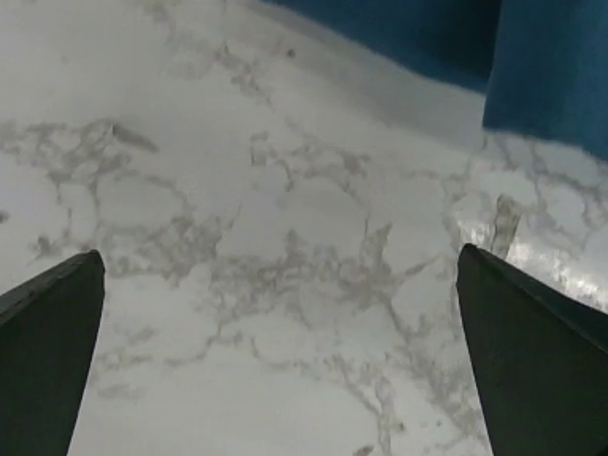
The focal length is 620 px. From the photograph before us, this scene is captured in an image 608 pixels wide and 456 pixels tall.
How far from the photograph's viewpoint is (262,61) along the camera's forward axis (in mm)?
209

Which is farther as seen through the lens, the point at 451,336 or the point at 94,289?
the point at 451,336

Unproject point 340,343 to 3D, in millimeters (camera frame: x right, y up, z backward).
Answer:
(14, -44, -241)

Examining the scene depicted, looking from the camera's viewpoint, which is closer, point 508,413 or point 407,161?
point 508,413

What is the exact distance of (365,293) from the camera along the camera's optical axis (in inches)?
9.21

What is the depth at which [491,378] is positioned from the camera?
130mm

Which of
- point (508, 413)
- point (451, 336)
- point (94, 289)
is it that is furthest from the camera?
point (451, 336)

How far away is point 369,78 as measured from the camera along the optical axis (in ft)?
0.686

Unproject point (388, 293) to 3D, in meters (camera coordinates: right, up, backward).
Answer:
(0.031, -0.024, -0.234)

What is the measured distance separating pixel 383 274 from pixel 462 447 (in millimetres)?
80

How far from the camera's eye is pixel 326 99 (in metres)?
0.212

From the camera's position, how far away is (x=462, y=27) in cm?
18.4

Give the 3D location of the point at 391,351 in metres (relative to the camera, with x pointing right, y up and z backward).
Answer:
(0.033, -0.047, -0.241)

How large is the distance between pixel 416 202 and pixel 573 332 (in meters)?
0.128

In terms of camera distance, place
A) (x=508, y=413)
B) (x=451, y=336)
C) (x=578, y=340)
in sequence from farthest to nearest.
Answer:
(x=451, y=336) → (x=508, y=413) → (x=578, y=340)

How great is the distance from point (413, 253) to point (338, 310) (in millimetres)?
35

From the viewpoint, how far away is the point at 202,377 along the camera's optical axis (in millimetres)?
250

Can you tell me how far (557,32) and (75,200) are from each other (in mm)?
172

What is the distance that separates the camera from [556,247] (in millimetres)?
224

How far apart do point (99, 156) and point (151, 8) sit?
5.6cm

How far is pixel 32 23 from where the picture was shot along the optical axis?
210 millimetres

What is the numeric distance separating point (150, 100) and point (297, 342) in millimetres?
106

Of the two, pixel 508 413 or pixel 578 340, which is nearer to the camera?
pixel 578 340
